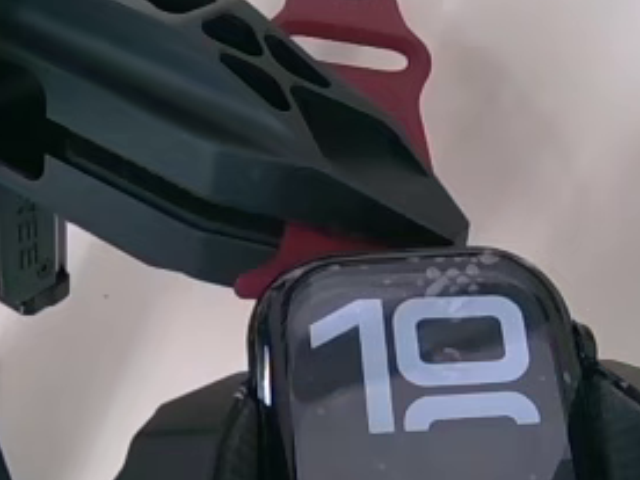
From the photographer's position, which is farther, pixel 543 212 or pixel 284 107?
pixel 543 212

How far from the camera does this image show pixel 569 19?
0.178 m

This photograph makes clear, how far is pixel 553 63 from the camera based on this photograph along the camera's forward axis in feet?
0.587

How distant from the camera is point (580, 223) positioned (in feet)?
0.545

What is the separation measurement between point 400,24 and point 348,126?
0.068 m

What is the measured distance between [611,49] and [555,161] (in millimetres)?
22

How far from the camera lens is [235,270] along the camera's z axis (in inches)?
4.34

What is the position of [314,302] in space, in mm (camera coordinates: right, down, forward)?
(-1, 7, 98)

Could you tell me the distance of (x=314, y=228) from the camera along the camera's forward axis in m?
0.110

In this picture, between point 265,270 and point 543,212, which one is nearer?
point 265,270

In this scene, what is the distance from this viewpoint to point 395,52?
191 mm

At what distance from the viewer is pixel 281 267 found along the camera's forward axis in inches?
4.29

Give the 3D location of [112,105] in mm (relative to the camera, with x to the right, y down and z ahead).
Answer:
(-25, -16, 111)

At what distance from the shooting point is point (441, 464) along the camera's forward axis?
0.298 feet

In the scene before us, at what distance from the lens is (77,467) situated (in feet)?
0.974

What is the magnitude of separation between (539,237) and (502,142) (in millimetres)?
23

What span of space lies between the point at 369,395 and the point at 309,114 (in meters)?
0.037

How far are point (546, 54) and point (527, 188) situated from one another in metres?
0.027

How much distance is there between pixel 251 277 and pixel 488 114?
0.314ft

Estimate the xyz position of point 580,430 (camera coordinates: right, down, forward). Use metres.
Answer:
(0.027, 0.020, 0.093)
